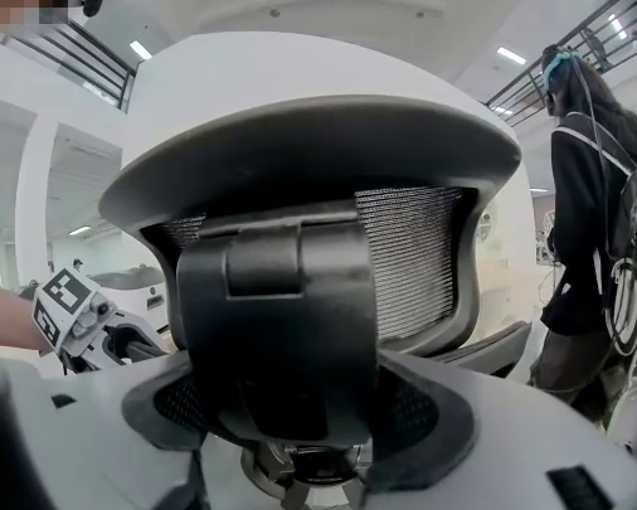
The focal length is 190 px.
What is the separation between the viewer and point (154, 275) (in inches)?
38.24

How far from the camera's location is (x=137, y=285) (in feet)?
2.70

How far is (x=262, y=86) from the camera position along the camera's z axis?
110.3 centimetres

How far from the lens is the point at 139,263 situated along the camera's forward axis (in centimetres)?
124.0

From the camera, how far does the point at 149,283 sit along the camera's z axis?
2.968 ft

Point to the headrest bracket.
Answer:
(281, 320)
